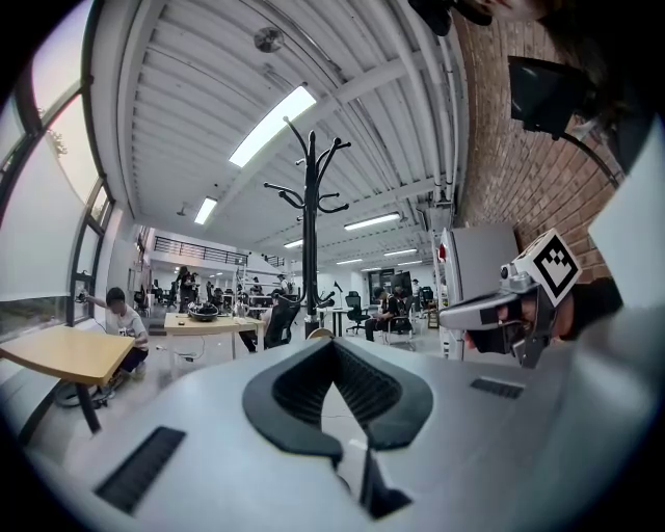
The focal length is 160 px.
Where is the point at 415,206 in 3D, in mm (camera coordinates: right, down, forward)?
(1818, -1279, 3068)

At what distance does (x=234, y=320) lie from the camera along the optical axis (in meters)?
1.499

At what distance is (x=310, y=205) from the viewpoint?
52.7 cm

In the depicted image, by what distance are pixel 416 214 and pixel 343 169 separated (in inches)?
87.92

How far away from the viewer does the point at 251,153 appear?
134.3 cm

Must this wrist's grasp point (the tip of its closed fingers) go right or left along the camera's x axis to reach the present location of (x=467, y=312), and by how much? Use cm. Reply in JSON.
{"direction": "right", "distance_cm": 14.3}

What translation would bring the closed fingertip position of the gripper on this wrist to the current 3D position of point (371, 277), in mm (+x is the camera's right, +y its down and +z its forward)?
(1084, 310, 4108)

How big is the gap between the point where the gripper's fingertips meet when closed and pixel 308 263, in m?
0.429

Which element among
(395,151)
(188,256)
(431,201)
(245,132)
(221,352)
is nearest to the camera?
(245,132)

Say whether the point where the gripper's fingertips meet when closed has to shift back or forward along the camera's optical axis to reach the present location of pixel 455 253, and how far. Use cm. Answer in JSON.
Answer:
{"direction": "forward", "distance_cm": 88.2}

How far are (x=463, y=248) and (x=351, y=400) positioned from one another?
4.434ft

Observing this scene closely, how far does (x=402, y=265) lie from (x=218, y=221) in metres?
4.966

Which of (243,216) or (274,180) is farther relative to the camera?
(243,216)

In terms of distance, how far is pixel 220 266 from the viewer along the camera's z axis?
3.864 metres

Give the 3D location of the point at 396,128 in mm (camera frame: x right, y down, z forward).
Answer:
(767, -1623, 1431)

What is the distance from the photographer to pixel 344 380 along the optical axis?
8.5 cm

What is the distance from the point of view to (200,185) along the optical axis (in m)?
1.996

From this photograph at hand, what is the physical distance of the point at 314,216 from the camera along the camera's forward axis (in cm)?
53.9

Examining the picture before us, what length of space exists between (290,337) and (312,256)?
1.997m

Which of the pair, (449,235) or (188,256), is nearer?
(449,235)

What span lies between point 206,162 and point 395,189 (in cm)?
306.3

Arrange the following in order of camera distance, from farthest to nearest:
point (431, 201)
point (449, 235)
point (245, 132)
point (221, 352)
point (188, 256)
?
point (188, 256) → point (431, 201) → point (221, 352) → point (245, 132) → point (449, 235)

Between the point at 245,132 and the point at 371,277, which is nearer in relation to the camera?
the point at 245,132

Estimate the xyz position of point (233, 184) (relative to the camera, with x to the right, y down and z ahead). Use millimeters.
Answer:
(-1553, -1271, 2078)

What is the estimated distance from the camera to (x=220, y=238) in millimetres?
3698

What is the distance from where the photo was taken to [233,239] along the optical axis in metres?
3.894

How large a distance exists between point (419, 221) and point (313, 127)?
11.071 ft
